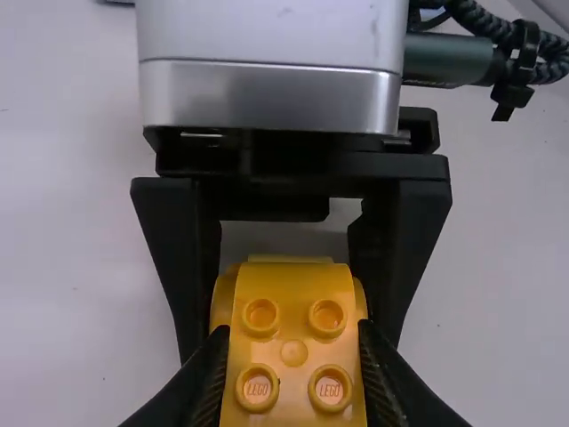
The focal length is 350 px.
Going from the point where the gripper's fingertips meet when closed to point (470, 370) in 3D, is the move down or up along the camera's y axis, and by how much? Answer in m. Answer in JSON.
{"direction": "down", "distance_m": 0.030}

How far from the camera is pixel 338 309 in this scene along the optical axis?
0.092m

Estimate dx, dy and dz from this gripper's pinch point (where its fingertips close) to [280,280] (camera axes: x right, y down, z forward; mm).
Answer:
(-4, -16, 4)

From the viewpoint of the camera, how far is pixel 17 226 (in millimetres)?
172

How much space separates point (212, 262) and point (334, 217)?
0.083 meters

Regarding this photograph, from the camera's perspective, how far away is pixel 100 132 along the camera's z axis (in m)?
0.222

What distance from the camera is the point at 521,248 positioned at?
186mm

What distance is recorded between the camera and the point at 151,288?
156mm

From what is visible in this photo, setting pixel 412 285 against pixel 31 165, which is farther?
pixel 31 165

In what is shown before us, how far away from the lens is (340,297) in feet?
0.314

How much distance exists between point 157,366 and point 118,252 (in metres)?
0.061

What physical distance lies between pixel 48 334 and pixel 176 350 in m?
0.053

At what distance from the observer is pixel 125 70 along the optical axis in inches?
10.67

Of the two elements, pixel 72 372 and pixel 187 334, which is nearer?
pixel 187 334

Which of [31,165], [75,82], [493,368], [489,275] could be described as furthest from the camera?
[75,82]

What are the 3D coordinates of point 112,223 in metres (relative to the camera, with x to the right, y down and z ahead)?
(-0.092, 0.004, 0.177)

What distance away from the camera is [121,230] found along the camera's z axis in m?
0.175

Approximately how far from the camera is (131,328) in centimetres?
14.4

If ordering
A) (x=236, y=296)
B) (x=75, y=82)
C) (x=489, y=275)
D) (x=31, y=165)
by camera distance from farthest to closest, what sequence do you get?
(x=75, y=82)
(x=31, y=165)
(x=489, y=275)
(x=236, y=296)

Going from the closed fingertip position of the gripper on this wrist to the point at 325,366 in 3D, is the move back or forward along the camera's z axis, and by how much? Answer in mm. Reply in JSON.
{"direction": "back", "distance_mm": 27}

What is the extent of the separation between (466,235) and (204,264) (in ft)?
0.475

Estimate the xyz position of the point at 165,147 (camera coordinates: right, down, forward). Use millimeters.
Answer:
(-40, -22, 109)

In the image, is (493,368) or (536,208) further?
(536,208)

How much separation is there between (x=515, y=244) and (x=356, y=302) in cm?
13.0

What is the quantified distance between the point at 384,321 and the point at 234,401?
0.190ft

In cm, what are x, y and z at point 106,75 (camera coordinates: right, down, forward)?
(-14.3, -10.9, 26.5)

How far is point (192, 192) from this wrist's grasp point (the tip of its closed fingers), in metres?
0.053
